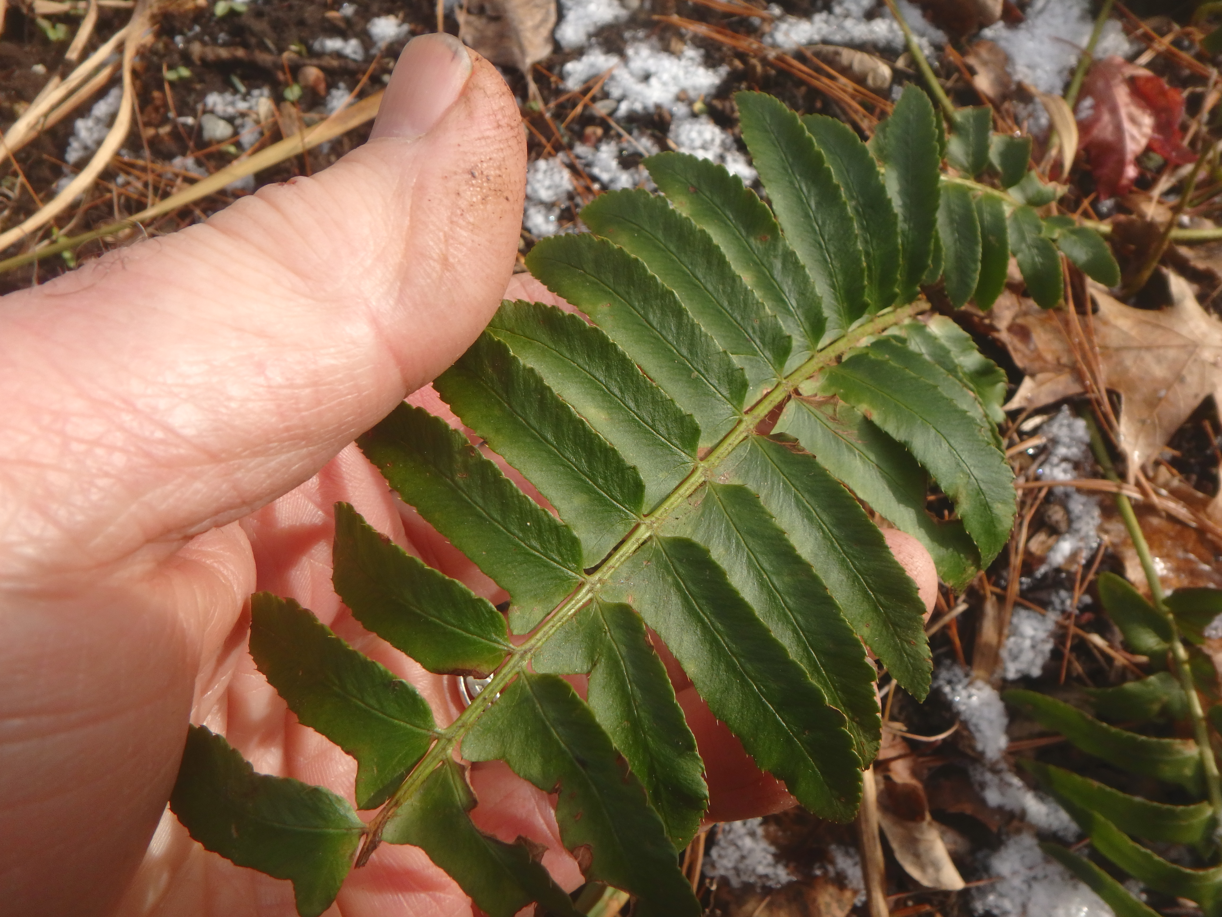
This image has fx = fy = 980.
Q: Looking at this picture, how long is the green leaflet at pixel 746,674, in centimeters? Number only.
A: 4.6
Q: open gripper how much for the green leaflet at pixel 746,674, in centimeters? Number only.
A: 1.3
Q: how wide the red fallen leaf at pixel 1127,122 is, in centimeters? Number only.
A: 2.9
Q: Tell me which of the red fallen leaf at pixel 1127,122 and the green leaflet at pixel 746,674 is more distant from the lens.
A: red fallen leaf
